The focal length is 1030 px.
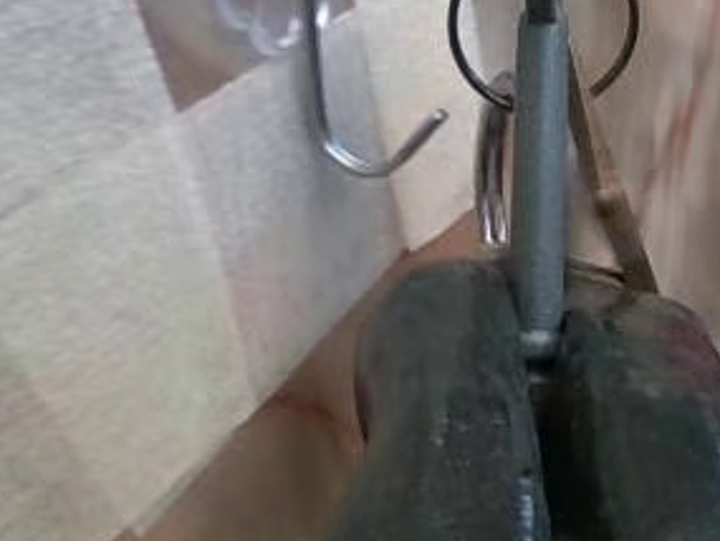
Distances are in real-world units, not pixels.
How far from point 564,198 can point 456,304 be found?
0.058 feet

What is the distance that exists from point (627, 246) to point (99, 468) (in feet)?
0.205

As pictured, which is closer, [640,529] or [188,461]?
[640,529]

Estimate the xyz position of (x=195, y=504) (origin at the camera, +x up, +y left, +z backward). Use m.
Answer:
(-0.023, 0.016, -0.105)

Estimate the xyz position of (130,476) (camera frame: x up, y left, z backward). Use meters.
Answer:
(-0.019, 0.021, -0.097)

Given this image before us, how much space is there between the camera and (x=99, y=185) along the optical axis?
3.58 inches

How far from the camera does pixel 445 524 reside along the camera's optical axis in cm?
6.8

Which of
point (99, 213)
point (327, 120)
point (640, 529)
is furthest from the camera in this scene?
point (327, 120)

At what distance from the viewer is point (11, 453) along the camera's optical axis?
0.086 m

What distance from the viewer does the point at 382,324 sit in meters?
0.106

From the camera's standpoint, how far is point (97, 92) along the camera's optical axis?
0.090m

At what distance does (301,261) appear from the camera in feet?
0.375

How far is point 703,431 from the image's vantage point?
0.228 feet

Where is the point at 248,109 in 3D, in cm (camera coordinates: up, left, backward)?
(1.6, 1.1, -10.6)

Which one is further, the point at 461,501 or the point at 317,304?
the point at 317,304

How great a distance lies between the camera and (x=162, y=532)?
0.101m

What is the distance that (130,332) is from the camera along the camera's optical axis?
95 millimetres

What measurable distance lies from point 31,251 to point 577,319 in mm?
50

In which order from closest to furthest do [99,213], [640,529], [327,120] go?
[640,529], [99,213], [327,120]

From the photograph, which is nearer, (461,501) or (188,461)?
(461,501)

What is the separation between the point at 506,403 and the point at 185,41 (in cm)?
4.5

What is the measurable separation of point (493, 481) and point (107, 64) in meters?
0.048
